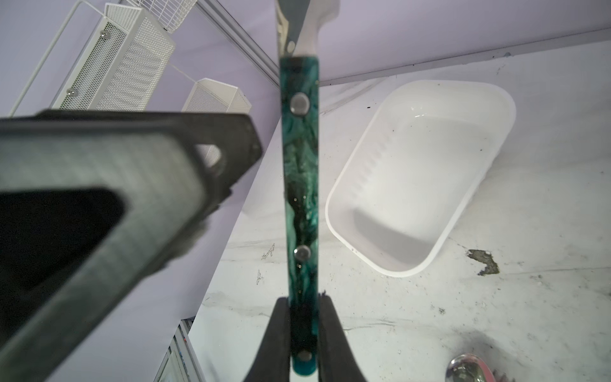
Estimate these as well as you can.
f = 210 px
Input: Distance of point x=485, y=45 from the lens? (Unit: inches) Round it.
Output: Approximately 13 inches
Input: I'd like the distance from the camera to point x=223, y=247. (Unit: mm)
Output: Approximately 649 millimetres
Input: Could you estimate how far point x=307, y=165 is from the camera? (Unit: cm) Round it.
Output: Approximately 7 centimetres
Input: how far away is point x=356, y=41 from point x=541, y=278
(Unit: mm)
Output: Approximately 443 millimetres
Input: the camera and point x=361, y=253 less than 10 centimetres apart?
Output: Nope
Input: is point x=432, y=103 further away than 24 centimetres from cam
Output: Yep
